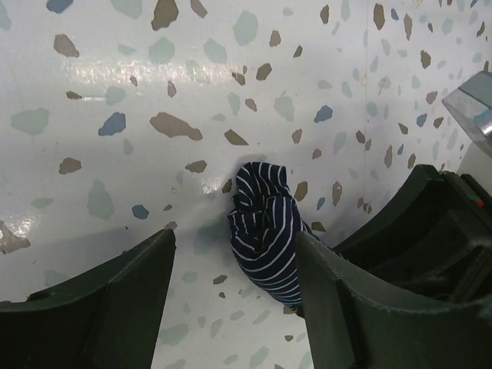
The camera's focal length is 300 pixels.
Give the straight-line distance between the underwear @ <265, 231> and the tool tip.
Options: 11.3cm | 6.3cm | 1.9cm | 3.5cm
3.5cm
